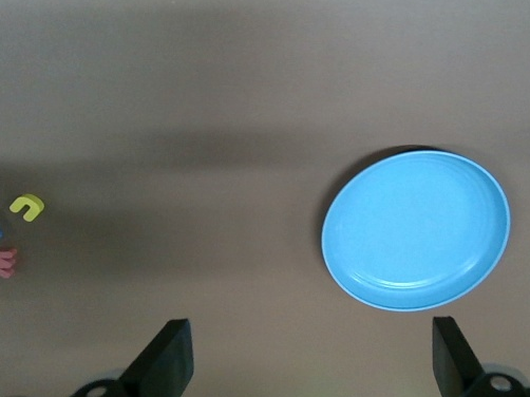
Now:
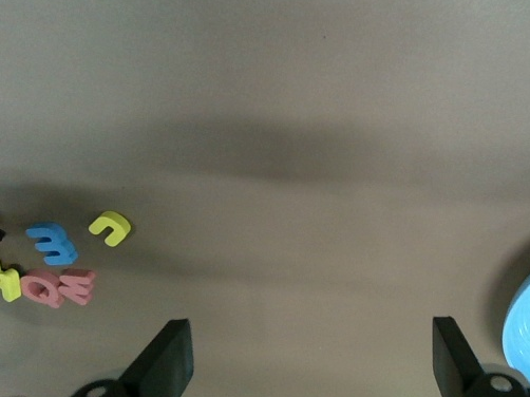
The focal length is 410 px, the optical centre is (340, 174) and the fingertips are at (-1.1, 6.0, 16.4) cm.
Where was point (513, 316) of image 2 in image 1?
[326, 240]
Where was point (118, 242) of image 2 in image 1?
[34, 217]
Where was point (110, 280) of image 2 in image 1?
[29, 253]
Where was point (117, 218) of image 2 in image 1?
[33, 198]
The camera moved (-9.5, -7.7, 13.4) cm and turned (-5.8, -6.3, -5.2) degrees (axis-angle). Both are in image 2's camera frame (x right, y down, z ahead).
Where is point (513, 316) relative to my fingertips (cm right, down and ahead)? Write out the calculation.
Same point in image 1: (326, 240)
Lens distortion: small
With the camera's turn undone = (326, 240) rotated by (5.8, 6.3, 5.2) degrees = (367, 199)
Parallax in x = 367 - 513 = -146 px
Pixels from centre = 367 - 340 = 27 px
Depth = (focal length × move right - pixels from centre × move ahead) / parallax = (410 × (-9.5) - 27 × 13.4) / (-146) = (-3895 - 361.8) / (-146) = -4256.8 / (-146) = 29.2 cm
Right of the camera ≈ 12.5 cm
Down from the camera ≈ 10.2 cm
Offset = (right, down, depth) - fingertips = (12.5, 10.2, 29.2) - (-1.1, 6.0, 16.4) = (13.6, 4.2, 12.8) cm
Would closing now pinch that exact spot? no
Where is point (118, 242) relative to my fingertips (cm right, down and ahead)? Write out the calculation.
Same point in image 1: (34, 217)
Lens distortion: small
With the camera's turn undone = (34, 217) rotated by (5.8, 6.3, 5.2) degrees = (99, 150)
Parallax in y = 150 - 242 = -92 px
Pixels from centre = 150 - 174 = -24 px
Depth = (focal length × move down - pixels from centre × move ahead) / parallax = (410 × (-7.7) - (-24) × 13.4) / (-92) = (-3157 - (-321.6)) / (-92) = -2835.4 / (-92) = 30.8 cm
Right of the camera ≈ -16.8 cm
Down from the camera ≈ 5.1 cm
Offset = (right, down, depth) - fingertips = (-16.8, 5.1, 30.8) - (-1.1, 6.0, 16.4) = (-15.7, -0.9, 14.4) cm
Would closing now pinch that exact spot? no
